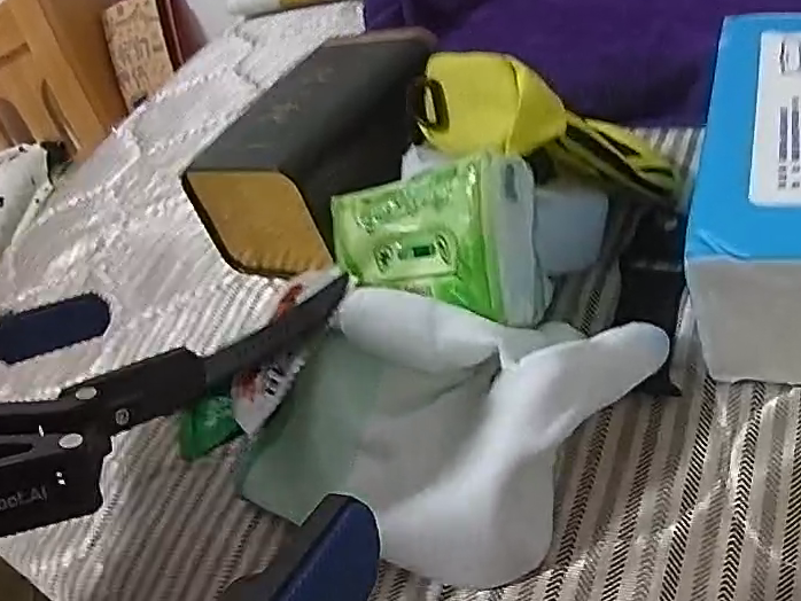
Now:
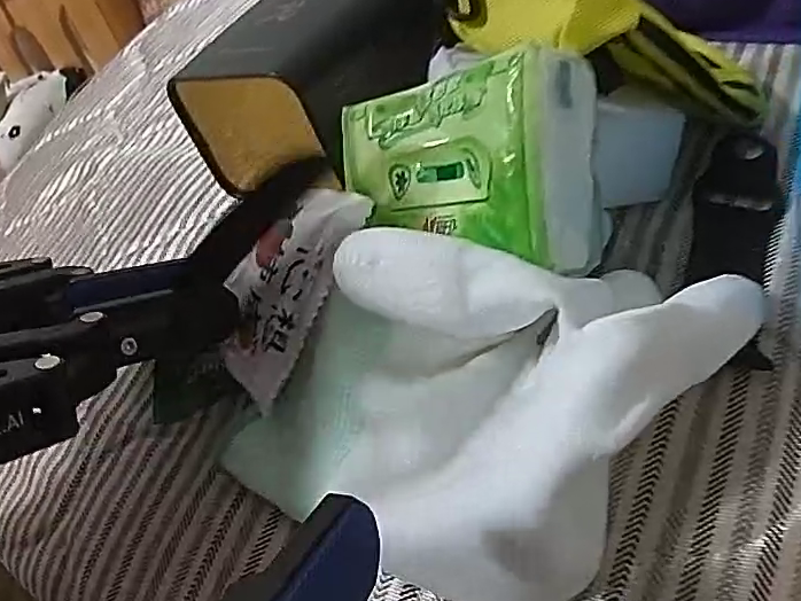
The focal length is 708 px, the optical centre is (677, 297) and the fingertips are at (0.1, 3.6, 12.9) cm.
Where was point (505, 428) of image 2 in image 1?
[467, 441]
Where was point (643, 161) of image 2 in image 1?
[575, 237]
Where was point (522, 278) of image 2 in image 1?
[475, 326]
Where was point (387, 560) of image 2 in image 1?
[385, 549]
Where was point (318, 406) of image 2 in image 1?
[322, 438]
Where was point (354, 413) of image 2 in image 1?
[353, 441]
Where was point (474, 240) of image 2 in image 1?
[442, 300]
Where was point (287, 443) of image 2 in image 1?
[298, 469]
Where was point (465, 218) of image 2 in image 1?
[437, 287]
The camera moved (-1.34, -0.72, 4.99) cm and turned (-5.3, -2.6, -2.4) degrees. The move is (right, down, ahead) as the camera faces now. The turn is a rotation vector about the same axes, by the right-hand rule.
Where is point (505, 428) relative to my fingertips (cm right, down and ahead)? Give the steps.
Match in image 1: (467, 441)
Lens distortion: small
With the camera's turn undone = (467, 441) rotated by (5.3, 2.6, 2.4) degrees = (500, 365)
Parallax in y = 365 - 428 = -63 px
Pixels from centre = 365 - 297 = 68 px
Depth = (focal length * move down - pixels from centre * move ahead) / parallax = (708 * (-0.72) - 68 * 4.99) / (-63) = (-509.76 - 339.32) / (-63) = -849.08 / (-63) = 13.5 cm
Right of the camera: about -3.4 cm
Down from the camera: about 2.6 cm
Offset = (right, down, depth) - fingertips = (-3.4, 2.6, 13.5) - (0.1, 3.6, 12.9) = (-3.5, -1.0, 0.6) cm
Would the fingertips close on that exact spot? maybe
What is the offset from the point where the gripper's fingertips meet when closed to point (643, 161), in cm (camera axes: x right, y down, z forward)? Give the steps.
Match in image 1: (575, 237)
Lens distortion: small
With the camera's turn undone = (575, 237) rotated by (5.3, 2.6, 2.4) degrees = (611, 167)
Parallax in x = 611 - 643 = -32 px
Pixels from centre = 611 - 677 = -66 px
Depth = (focal length * move right - pixels from centre * move ahead) / parallax = (708 * (-1.34) - (-66) * 4.99) / (-32) = (-948.72 - (-329.34)) / (-32) = -619.38 / (-32) = 19.4 cm
Right of the camera = (x - centre x) * depth / focal length = (643 - 677) * 19.4 / 708 = -0.9 cm
Down from the camera = (y - centre y) * depth / focal length = (161 - 297) * 19.4 / 708 = -3.7 cm
Offset = (right, down, depth) - fingertips = (-0.9, -3.7, 19.4) - (0.1, 3.6, 12.9) = (-1.0, -7.3, 6.5) cm
Would the fingertips close on that exact spot? no
